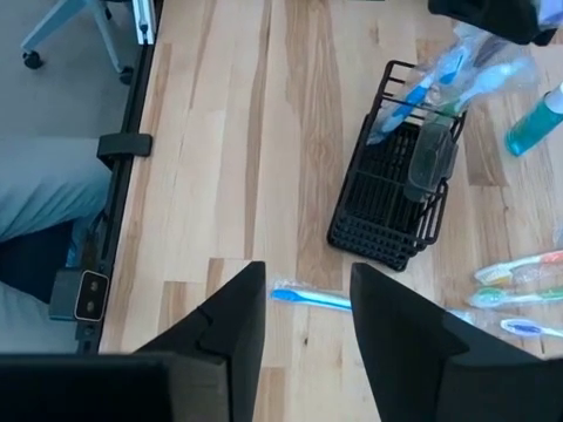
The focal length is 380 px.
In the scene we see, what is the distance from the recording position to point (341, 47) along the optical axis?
463mm

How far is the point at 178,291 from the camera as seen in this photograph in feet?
1.23

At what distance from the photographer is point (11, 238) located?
69.7 cm

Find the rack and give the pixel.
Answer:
(389,186)

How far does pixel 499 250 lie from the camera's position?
37.9 centimetres

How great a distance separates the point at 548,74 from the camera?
0.44 meters

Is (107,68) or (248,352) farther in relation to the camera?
(107,68)

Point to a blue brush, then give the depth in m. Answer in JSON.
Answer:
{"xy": [310, 297], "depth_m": 0.368}

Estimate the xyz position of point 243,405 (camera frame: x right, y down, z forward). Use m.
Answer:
(-0.007, 0.038, 0.073)

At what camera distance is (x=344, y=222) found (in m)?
0.34

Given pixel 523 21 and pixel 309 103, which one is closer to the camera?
pixel 523 21

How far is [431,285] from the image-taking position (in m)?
0.37

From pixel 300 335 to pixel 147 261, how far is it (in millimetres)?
171

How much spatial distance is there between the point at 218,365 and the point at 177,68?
46.7cm

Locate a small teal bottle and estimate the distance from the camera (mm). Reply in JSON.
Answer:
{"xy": [544, 117], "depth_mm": 357}

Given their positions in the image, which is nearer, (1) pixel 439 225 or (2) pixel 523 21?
(2) pixel 523 21

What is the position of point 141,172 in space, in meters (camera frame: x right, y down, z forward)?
(-0.155, -0.042, 0.418)

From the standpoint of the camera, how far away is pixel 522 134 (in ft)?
1.28

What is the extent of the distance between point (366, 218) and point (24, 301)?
0.62 m

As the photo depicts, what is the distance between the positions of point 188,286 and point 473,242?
0.941 ft
